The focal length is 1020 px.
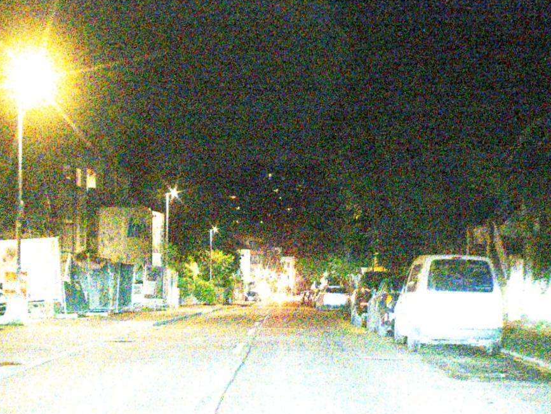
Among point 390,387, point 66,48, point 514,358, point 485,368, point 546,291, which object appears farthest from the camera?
point 66,48

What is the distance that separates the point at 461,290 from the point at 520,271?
37.1ft

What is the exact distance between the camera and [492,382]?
13.5 metres

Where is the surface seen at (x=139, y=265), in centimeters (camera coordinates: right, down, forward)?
(-657, 271, 4975)

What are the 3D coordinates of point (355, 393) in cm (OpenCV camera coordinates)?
(94, 208, 1190)

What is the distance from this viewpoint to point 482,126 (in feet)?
92.0

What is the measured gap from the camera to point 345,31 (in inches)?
1006

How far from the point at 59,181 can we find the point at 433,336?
37086 millimetres

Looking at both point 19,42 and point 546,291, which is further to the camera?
point 19,42

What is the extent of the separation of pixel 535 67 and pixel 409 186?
1309cm

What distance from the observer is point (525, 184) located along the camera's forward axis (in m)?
25.7

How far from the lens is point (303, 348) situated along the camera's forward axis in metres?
18.9

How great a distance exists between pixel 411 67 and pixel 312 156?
4559cm

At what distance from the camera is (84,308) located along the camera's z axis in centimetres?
3284

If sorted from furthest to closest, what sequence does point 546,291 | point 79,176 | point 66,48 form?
1. point 79,176
2. point 66,48
3. point 546,291

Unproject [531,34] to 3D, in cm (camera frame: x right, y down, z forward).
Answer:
(577, -371, 2313)

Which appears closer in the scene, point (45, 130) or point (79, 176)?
point (45, 130)

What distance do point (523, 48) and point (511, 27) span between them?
3.77 ft

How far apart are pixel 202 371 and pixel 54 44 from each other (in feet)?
120

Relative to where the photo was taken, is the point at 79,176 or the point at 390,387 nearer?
the point at 390,387

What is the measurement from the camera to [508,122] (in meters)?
27.2

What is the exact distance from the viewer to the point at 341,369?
1499 cm

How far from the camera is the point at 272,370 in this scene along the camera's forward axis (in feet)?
48.0
